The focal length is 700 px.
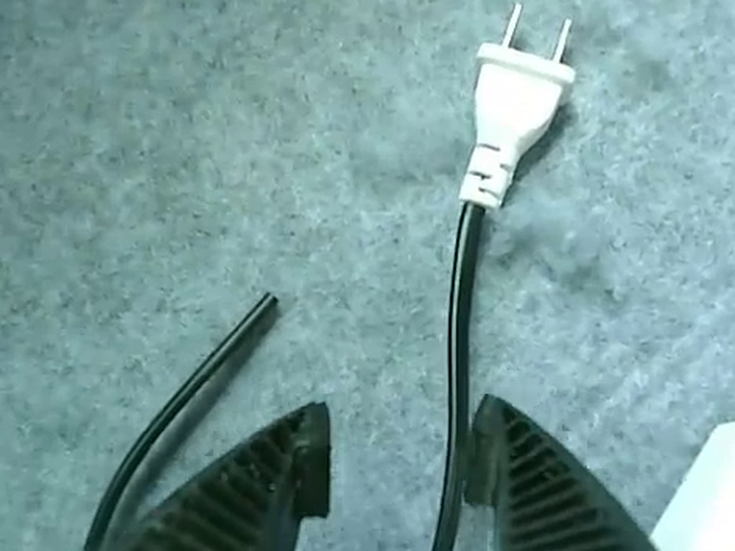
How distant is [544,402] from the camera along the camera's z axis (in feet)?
0.585

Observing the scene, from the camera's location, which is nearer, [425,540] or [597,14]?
[425,540]

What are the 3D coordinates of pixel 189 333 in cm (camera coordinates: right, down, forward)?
(-4.5, 1.5, 18.0)

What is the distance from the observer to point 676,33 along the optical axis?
7.92 inches

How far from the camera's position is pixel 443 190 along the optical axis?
190mm

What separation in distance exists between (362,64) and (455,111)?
0.030 meters

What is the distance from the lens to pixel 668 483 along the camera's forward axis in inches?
6.81

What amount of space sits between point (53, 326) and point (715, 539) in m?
0.162

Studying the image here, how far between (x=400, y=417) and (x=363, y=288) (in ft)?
0.114

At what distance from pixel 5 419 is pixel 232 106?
98mm

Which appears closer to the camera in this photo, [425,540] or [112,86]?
[425,540]

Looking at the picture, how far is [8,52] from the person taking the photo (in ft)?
0.638

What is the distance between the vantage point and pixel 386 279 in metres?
0.184

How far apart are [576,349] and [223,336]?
0.299 ft

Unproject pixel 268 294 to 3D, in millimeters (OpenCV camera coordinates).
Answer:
(-25, 5, 181)

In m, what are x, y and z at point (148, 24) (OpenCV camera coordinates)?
(-0.061, -0.070, 0.197)

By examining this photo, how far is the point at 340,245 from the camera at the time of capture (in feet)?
0.611

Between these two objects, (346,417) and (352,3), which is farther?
(352,3)

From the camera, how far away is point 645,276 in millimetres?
185

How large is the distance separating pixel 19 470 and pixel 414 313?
0.104 metres

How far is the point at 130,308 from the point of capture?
0.181 m
